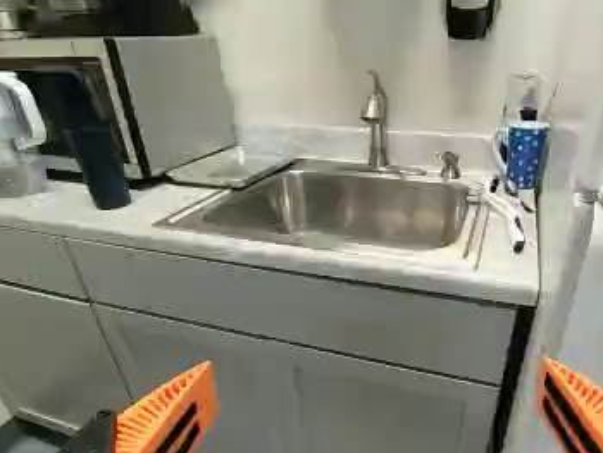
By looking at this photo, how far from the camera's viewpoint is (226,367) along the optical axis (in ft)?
2.752

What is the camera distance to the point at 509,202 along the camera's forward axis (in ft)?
2.560

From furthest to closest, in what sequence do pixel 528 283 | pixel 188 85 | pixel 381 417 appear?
1. pixel 188 85
2. pixel 381 417
3. pixel 528 283

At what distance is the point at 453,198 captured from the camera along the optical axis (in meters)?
0.927

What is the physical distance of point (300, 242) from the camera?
0.715 m

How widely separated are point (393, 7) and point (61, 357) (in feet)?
3.817

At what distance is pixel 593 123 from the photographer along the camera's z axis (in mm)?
341

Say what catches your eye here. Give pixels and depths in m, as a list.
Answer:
- blue-and-white cup [522,157]: 0.844 m
- sink [343,209]: 1.072 m
- microwave [178,99]: 1.099 m
- faucet [376,121]: 0.951 m
- counter [324,259]: 0.658 m

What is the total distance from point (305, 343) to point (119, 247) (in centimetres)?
39.5

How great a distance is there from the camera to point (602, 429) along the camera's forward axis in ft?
0.354

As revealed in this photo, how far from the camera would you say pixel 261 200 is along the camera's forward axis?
104.1 cm

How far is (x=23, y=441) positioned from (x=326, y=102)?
55.04 inches

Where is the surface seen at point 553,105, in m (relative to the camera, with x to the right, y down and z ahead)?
(0.547, -0.266, 0.844)

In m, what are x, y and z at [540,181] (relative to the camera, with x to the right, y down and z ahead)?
(0.537, -0.105, 0.864)

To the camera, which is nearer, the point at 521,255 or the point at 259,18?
the point at 521,255

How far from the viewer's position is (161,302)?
0.846 metres

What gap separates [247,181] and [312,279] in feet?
1.357

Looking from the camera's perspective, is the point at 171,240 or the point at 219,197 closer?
the point at 171,240
